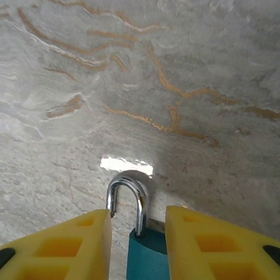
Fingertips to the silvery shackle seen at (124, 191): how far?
2.2 centimeters
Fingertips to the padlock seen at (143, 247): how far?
1.9 centimeters
